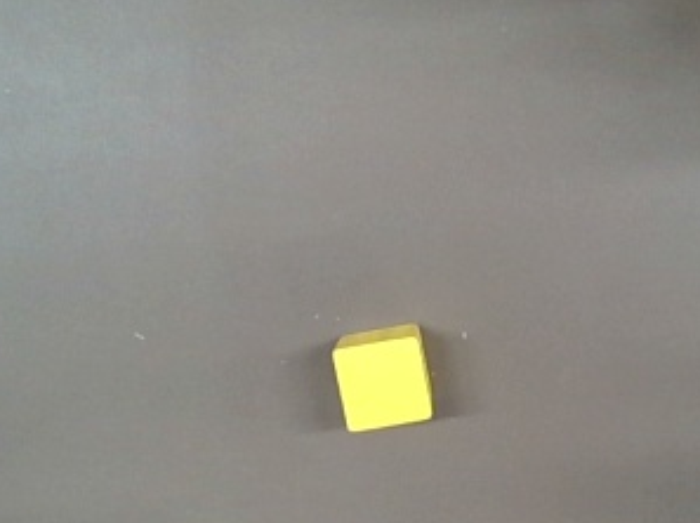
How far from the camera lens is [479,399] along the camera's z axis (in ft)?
1.839

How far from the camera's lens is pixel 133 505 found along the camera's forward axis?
586 millimetres

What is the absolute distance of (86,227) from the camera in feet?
1.870

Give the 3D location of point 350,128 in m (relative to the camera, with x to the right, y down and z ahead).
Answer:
(0.001, -0.078, 0.551)

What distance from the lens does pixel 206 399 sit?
1.886 feet

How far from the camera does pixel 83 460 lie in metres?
0.586

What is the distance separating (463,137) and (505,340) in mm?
126

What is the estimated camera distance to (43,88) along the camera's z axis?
0.564m

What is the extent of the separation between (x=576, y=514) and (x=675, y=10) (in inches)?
12.33

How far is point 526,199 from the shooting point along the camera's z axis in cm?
54.7

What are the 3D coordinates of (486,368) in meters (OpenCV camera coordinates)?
(0.085, 0.067, 0.558)

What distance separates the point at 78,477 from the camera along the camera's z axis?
58.7 cm

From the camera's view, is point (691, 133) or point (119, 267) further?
point (119, 267)

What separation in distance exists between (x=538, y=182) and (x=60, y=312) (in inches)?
11.96

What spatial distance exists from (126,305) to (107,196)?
6.7cm

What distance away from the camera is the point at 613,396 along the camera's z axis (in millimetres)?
554

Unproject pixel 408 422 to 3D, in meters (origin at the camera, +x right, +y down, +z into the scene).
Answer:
(0.037, 0.102, 0.566)

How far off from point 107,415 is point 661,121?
1.264 ft

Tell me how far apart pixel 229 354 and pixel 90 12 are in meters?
0.218
